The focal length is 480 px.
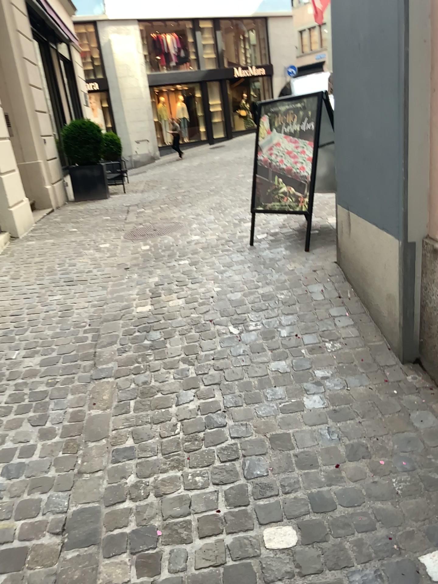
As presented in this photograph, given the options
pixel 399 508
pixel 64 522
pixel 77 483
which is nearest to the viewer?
pixel 399 508

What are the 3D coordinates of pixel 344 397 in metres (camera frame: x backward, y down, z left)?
(-2.12, 0.49, -0.55)

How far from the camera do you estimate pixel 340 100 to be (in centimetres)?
270

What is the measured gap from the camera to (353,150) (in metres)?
2.61

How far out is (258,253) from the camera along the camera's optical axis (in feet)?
12.3

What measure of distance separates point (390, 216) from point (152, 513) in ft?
5.16

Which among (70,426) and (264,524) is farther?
(70,426)

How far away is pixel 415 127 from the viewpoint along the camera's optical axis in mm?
1932

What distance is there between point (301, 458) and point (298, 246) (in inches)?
84.6

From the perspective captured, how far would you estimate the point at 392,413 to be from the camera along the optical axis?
2.00m

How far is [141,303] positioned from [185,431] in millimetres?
1346

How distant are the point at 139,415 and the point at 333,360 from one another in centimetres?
96

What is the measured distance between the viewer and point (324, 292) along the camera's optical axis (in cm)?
298

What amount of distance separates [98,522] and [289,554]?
0.68m

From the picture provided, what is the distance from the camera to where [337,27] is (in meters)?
2.55

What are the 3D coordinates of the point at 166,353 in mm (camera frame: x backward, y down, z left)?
(-2646, 371, 281)

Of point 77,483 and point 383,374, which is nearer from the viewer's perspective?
point 77,483

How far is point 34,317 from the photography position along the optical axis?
3.27m

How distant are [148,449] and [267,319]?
1098 mm

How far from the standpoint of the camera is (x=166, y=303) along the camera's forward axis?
3.20 metres

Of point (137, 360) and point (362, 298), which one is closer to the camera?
point (137, 360)

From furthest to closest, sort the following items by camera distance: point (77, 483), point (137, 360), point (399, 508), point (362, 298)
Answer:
point (362, 298) → point (137, 360) → point (77, 483) → point (399, 508)

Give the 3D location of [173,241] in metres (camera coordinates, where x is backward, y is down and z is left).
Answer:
(-4.47, -0.40, 0.41)
